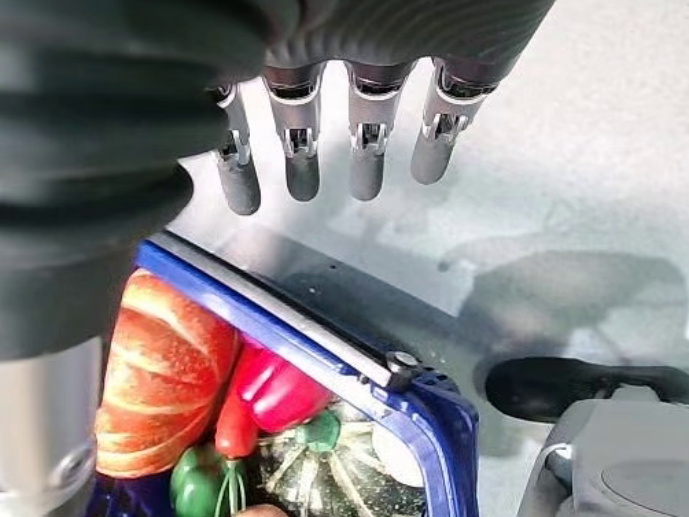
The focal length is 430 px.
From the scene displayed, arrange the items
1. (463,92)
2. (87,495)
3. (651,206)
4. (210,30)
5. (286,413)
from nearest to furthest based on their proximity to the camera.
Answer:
1. (210,30)
2. (87,495)
3. (463,92)
4. (286,413)
5. (651,206)

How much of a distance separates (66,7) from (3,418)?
0.171 ft

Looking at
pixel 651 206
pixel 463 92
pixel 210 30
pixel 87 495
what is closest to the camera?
pixel 210 30

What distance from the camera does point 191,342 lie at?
41.4cm

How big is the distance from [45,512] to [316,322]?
0.664 feet

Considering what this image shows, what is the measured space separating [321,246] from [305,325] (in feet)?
1.42

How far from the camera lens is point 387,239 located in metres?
0.65

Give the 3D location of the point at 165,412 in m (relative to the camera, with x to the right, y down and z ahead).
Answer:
(-0.170, 0.146, 0.397)

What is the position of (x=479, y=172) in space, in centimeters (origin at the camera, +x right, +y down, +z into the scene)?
(18.5, -11.7, 62.0)

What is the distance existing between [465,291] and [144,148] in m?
0.59

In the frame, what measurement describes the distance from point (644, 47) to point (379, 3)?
653 mm

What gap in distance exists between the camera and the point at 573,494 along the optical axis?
0.682 ft

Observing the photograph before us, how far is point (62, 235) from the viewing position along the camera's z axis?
4.7 centimetres

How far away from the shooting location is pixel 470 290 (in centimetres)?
60.2

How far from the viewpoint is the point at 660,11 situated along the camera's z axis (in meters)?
0.57

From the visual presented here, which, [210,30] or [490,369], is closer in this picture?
[210,30]

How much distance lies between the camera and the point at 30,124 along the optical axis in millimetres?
41

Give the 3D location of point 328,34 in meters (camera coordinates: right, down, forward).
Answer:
(-0.003, -0.040, 0.081)

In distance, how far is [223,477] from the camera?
16.47 inches

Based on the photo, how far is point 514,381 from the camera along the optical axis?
525 millimetres

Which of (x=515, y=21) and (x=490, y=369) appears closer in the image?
(x=515, y=21)

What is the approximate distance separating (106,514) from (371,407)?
34.5cm

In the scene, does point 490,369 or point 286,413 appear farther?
point 490,369
